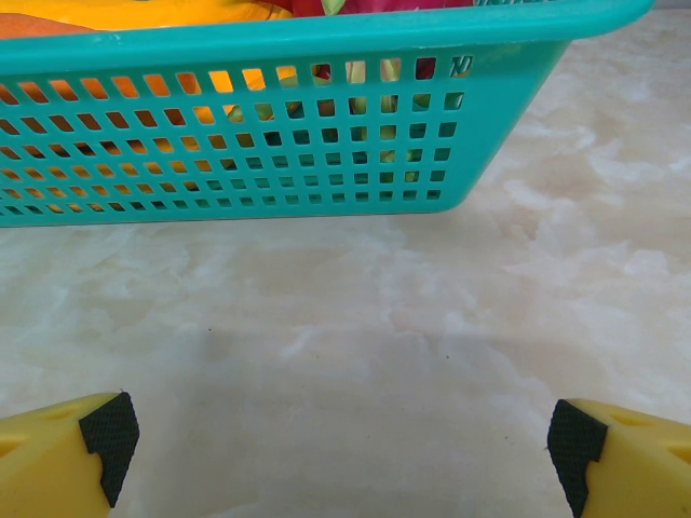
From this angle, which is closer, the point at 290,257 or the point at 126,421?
the point at 126,421

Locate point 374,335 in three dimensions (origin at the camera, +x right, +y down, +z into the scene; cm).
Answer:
(1.4, 2.9, 17.1)

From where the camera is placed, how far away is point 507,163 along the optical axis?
22.9 cm

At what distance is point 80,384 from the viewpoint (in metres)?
0.167

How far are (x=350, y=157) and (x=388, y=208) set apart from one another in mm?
43

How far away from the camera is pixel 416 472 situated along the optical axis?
0.139 metres

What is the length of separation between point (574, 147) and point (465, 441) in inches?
6.96

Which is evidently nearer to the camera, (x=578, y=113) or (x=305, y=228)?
(x=305, y=228)

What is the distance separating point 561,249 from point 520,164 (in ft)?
0.197

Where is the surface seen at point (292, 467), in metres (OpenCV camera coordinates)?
(-0.016, 0.069, 0.142)

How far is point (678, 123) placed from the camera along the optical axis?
0.239m

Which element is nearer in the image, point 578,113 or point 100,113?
point 100,113

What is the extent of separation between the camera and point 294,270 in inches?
7.67

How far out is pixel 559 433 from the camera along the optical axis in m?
0.091

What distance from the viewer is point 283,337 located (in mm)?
174

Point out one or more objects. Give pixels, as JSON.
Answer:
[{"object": "teal plastic mesh basket", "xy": [238, 140]}]

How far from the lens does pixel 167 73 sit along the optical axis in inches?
4.99
